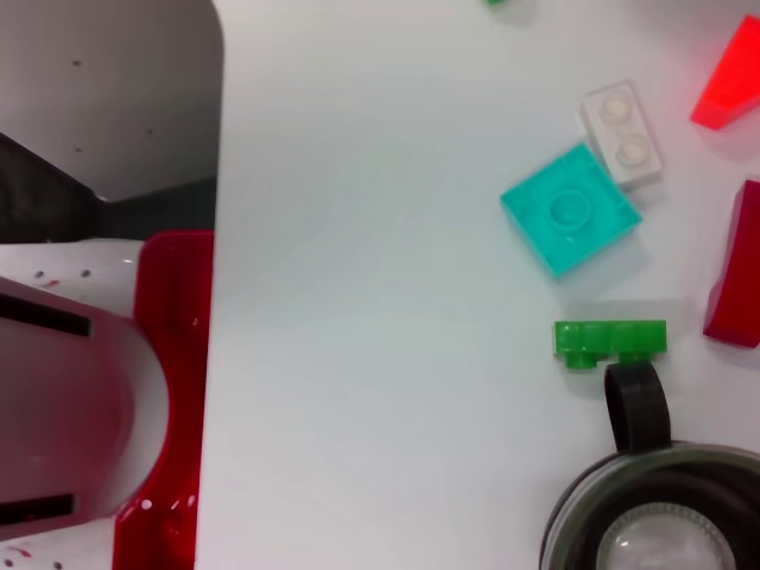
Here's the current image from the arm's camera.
Q: Determine the physical width of the blue block located at x=568, y=208. (Unit: cm) Format: JSON
A: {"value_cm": 3.3}
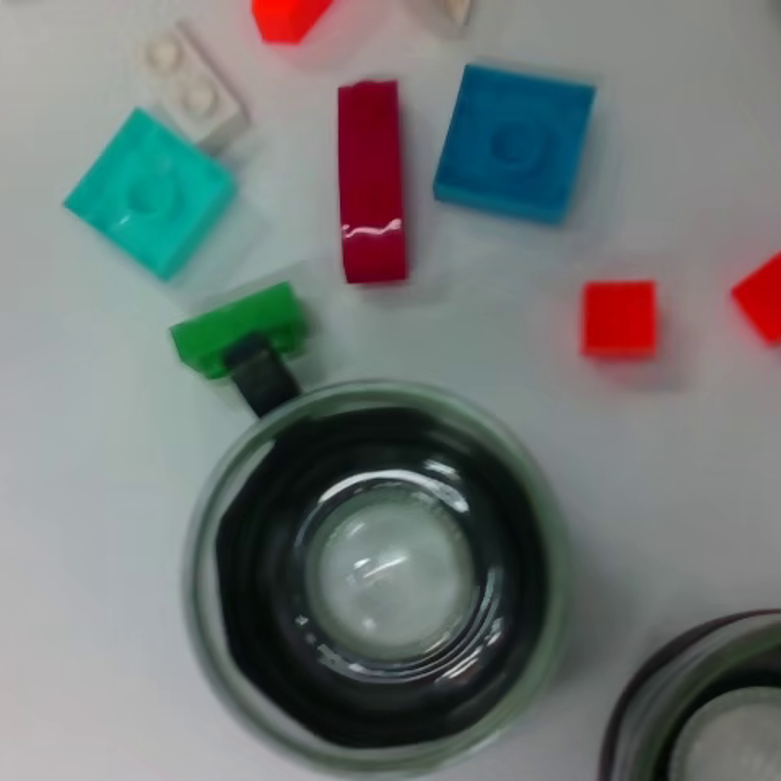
Q: Determine the physical width of the red block located at x=370, y=104. (Unit: cm) Format: JSON
A: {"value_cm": 1.5}
